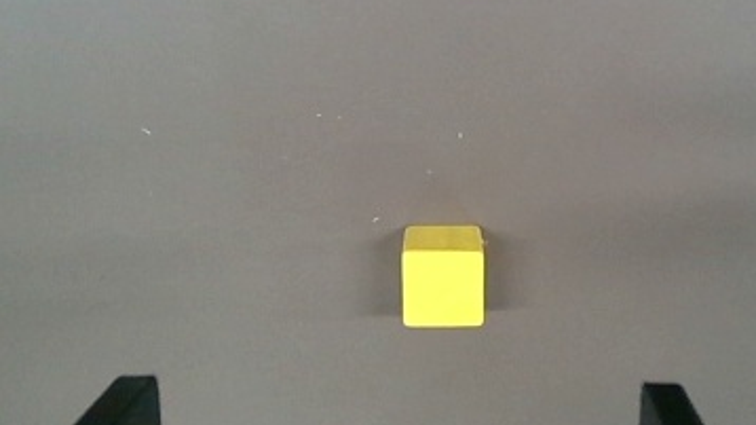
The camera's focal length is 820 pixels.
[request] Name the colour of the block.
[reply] Bright yellow.
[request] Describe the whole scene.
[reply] A single yellow block with slightly rounded corners sits on a plain grey surface, with soft shadows on either side of it. A few tiny pale specks are scattered on the surface, and two dark gripper fingertips poke in at the bottom left and bottom right.
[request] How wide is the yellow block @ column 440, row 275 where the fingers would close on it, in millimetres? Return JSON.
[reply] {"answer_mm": 51}
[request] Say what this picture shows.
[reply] A yellow block rests on a grey surface, with the dark tips of a gripper visible at the bottom edge.
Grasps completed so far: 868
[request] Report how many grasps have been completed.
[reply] 868 grasps have been completed so far.
